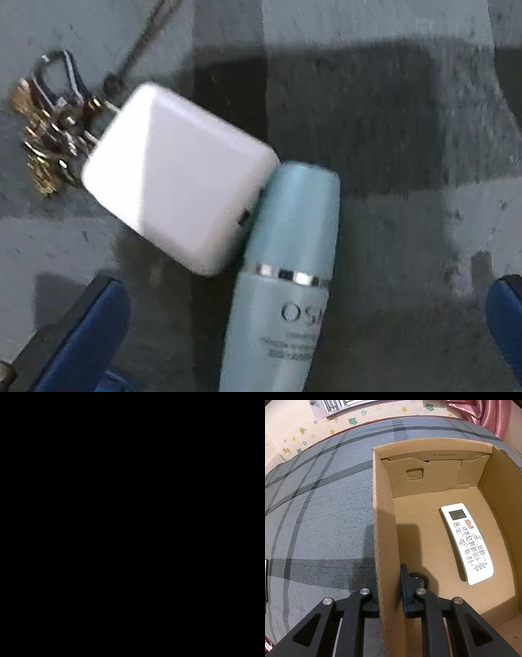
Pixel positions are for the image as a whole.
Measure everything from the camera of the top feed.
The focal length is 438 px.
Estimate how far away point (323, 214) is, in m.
0.119
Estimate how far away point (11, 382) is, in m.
0.061
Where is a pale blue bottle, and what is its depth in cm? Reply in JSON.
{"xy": [279, 308], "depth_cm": 11.0}
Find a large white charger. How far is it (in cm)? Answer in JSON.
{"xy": [176, 178], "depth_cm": 11.9}
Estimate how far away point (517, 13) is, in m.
0.156
